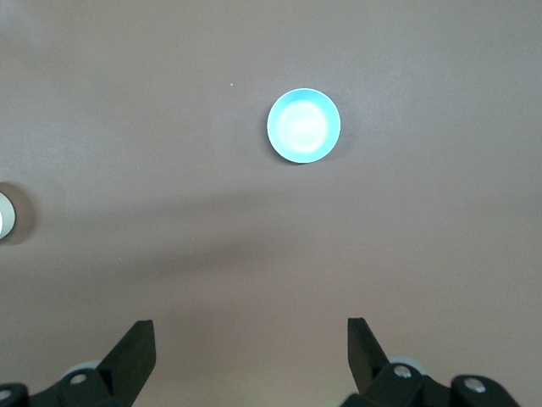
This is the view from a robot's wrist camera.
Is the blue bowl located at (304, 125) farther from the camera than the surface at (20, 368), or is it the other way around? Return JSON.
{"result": "surface at (20, 368)"}
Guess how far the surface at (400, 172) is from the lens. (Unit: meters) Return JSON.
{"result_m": 0.585}
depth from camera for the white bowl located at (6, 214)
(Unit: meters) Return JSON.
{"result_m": 0.574}
